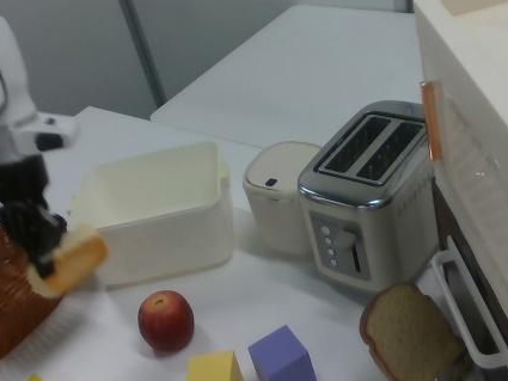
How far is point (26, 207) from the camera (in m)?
0.924
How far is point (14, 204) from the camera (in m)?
0.942
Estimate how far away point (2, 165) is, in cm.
91.6
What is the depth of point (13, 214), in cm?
94.7
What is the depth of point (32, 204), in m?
0.917
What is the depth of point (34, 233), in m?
0.953
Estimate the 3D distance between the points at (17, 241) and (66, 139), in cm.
18.4
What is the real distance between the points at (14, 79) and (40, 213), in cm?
17.5
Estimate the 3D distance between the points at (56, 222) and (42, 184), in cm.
5.2
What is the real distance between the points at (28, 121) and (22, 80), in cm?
5.0
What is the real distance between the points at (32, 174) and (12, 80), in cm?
12.4
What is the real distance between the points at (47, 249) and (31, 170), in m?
0.108
